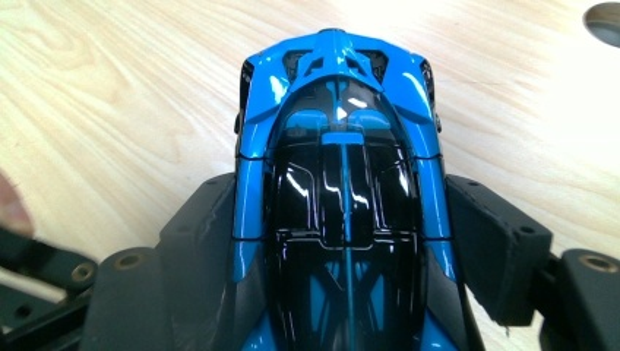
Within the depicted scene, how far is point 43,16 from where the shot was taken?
0.290 m

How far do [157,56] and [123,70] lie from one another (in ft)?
0.093

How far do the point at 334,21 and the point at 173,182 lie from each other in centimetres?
17.4

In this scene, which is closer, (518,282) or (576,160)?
(518,282)

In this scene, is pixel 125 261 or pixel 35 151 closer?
pixel 125 261

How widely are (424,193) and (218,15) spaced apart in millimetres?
258

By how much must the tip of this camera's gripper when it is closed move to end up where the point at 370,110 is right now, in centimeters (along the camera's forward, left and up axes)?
(-2.5, -0.8, 2.4)

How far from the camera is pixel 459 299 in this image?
74mm

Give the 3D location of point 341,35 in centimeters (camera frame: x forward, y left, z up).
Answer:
(10.0, -1.0, 4.4)

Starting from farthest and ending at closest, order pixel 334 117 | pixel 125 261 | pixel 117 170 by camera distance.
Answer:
pixel 117 170 → pixel 334 117 → pixel 125 261

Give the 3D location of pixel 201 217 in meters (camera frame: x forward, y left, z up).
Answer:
(0.070, 0.024, -0.009)

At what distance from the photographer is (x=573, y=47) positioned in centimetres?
22.2

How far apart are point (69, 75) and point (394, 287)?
0.981ft

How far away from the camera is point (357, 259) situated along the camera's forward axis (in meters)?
0.075

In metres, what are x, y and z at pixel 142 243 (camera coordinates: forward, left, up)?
(0.187, 0.099, -0.040)

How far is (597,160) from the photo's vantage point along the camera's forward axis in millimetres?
185

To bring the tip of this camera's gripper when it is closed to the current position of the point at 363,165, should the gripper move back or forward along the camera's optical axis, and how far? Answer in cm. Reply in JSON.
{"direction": "back", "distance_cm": 3.2}

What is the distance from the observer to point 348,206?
0.254 ft

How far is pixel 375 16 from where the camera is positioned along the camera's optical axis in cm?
25.2

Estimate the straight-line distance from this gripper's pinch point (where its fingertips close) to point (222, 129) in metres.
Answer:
0.131

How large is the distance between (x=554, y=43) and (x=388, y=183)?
233 millimetres

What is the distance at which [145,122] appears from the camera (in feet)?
0.743

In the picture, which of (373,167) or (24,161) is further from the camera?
(24,161)

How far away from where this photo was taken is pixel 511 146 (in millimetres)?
194

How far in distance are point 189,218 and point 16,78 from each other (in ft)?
0.977

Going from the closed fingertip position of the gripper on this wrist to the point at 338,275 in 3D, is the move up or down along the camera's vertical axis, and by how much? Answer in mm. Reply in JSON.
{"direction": "down", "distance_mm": 17}

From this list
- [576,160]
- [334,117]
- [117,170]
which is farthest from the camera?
[117,170]
